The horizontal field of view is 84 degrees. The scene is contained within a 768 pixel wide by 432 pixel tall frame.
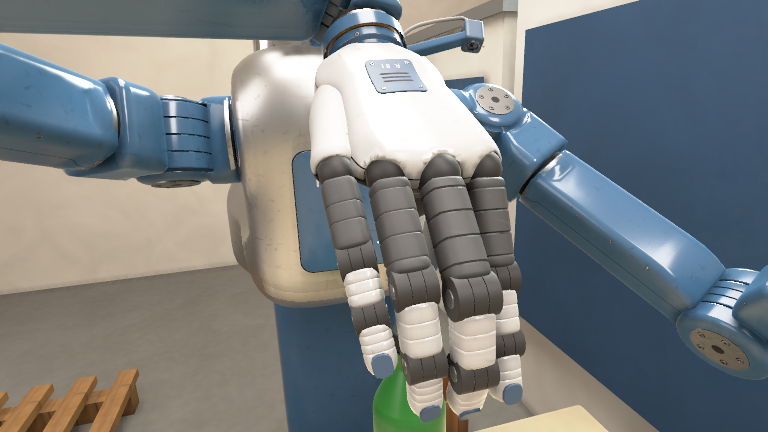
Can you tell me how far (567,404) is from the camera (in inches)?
64.79

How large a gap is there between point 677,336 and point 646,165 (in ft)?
1.49

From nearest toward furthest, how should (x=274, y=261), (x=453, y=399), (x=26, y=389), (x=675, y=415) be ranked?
(x=453, y=399)
(x=274, y=261)
(x=675, y=415)
(x=26, y=389)

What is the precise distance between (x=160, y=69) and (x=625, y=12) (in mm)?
3147

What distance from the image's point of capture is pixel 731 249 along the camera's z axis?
0.95m

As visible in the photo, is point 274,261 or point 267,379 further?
point 267,379

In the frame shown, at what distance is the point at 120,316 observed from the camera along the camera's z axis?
113.67 inches

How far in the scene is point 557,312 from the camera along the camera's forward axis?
1.58 metres

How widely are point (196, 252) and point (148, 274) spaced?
41.8cm

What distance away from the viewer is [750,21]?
87.0 cm

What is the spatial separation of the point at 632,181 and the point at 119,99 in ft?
4.01

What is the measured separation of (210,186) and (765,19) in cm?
344.5

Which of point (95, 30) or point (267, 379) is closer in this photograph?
point (95, 30)

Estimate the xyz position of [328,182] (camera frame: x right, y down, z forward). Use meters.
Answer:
(-0.030, -0.018, 0.230)

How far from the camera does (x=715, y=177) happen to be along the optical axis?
97.1 centimetres

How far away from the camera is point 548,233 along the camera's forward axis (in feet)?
5.19

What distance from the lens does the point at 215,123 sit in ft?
2.01

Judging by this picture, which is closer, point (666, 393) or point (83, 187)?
point (666, 393)

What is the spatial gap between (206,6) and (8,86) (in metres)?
0.23

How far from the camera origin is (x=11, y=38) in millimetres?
2909

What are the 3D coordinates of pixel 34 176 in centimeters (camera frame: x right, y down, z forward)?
(-258.5, -29.2, 315.0)

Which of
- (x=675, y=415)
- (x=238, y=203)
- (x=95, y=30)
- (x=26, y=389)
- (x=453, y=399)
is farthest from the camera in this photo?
(x=26, y=389)

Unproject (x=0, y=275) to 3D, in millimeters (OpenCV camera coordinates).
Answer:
(-2929, 454, 3253)
